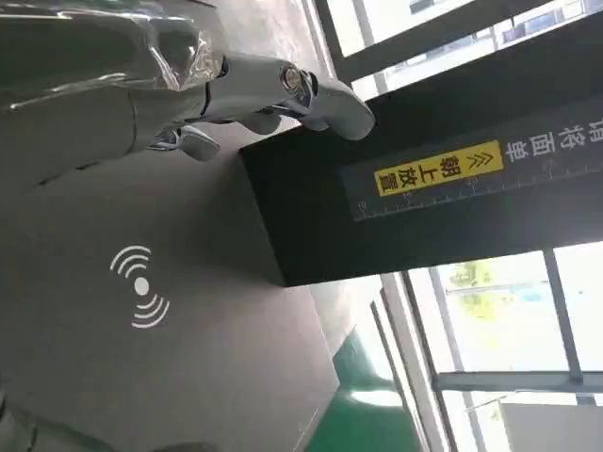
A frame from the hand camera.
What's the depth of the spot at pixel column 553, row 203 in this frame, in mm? I'd say 294 mm.
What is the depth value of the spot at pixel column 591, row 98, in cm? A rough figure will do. It's roughly 27 cm from the lens.
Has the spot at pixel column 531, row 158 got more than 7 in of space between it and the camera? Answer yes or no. yes
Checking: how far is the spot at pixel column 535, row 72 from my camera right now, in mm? Estimated at 278 mm.
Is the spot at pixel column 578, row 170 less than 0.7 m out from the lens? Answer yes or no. yes
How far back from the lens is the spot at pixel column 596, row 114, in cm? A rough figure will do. Roughly 27 cm.
